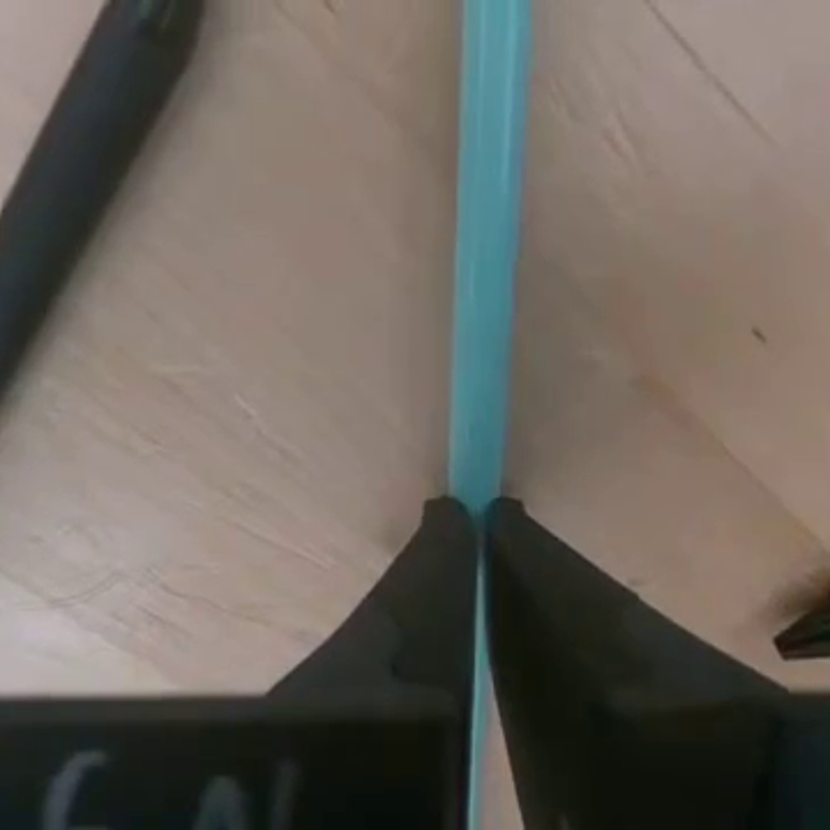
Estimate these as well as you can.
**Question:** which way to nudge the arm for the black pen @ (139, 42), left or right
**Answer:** Left.

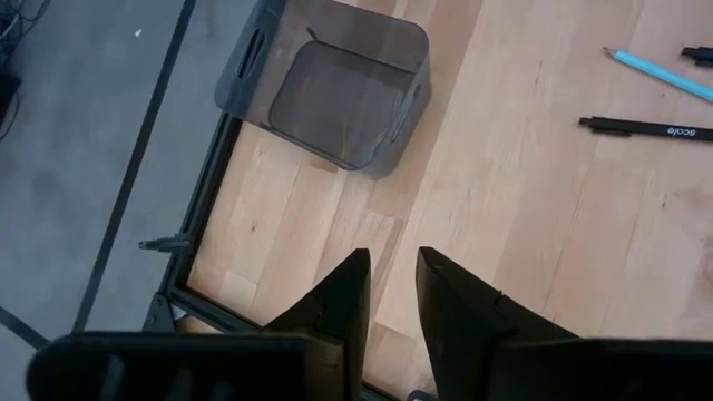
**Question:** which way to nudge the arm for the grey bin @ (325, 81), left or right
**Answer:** Left.

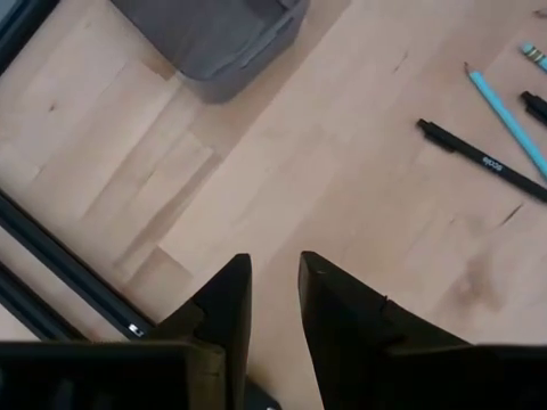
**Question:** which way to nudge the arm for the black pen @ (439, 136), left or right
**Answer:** Right.

